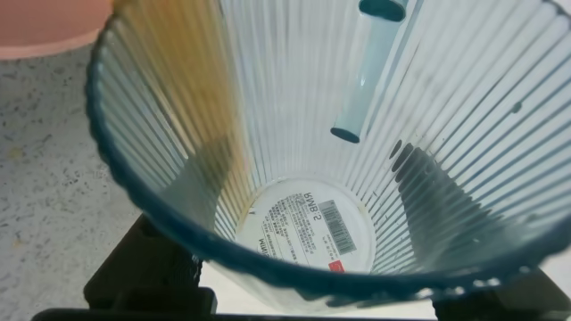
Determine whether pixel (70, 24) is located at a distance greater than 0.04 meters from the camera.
Yes
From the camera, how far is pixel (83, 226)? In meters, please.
0.228 meters
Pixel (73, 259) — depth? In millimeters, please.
232 millimeters
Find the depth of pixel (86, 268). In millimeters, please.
252 millimeters
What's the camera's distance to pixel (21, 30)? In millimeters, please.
76 millimeters
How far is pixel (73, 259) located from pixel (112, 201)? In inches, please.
2.1 inches
